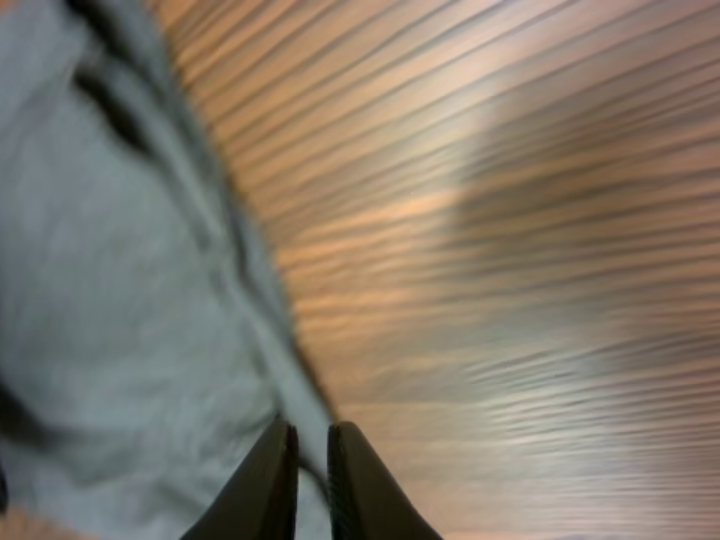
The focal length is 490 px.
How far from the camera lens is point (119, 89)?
217 millimetres

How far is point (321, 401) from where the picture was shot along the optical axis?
0.793 feet

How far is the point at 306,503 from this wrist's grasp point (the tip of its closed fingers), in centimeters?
19.1

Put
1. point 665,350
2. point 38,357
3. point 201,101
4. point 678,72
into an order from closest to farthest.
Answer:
1. point 678,72
2. point 665,350
3. point 201,101
4. point 38,357

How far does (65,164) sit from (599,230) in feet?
0.823

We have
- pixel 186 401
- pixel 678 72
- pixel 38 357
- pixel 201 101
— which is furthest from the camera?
pixel 38 357

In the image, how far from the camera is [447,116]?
0.592 feet

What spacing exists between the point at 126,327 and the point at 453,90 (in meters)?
0.212

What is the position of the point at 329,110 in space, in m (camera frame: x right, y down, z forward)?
(-0.013, -0.063, 0.192)

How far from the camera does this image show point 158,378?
271mm

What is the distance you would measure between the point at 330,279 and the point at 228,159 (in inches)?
2.77

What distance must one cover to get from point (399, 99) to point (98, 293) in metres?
0.200

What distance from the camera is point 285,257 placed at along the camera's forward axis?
221 mm

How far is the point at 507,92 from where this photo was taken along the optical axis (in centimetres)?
17.3

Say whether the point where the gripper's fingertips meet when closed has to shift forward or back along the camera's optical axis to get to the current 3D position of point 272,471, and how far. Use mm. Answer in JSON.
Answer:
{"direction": "back", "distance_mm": 25}

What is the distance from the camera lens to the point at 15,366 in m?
0.309

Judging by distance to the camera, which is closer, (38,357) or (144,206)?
(144,206)

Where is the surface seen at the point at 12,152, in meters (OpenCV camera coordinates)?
(-0.193, -0.066, 0.250)

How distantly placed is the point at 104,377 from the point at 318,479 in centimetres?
14.5

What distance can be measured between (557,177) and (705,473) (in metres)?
0.127

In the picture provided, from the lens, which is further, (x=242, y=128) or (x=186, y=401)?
(x=186, y=401)

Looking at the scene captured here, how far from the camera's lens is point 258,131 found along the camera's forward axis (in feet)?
0.669

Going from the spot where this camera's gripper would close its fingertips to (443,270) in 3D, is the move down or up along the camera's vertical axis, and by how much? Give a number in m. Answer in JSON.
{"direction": "up", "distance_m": 0.034}

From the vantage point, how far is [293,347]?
0.236 m

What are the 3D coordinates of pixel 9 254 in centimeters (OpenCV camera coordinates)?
(-21.7, -1.0, 28.0)

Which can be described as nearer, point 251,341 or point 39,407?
point 251,341

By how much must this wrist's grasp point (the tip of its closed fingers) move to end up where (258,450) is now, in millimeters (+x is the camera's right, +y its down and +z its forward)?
(-6, -5, -18)
